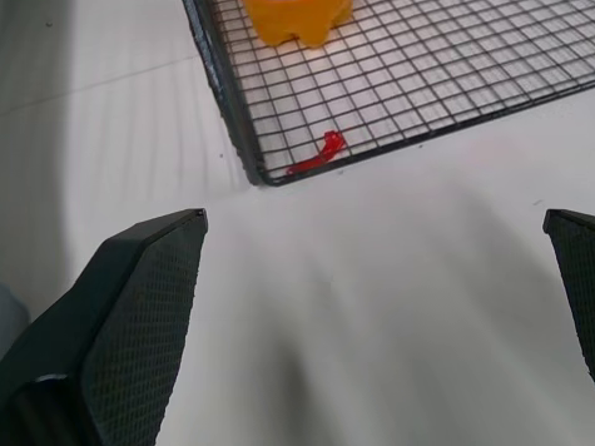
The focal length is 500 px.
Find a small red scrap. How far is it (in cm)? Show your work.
Position in the image: (335, 140)
Edges: (301, 172), (341, 133)
Size in the image = sqrt((341 - 301)^2 + (172 - 133)^2) = 56 px
Actual size ≈ 2.6 cm
Distance = focal length * actual size / size in the image = 500 * 2.6 / 56 = 23.2 cm
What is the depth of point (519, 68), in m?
0.249
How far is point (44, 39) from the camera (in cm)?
32.8
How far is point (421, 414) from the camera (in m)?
0.147
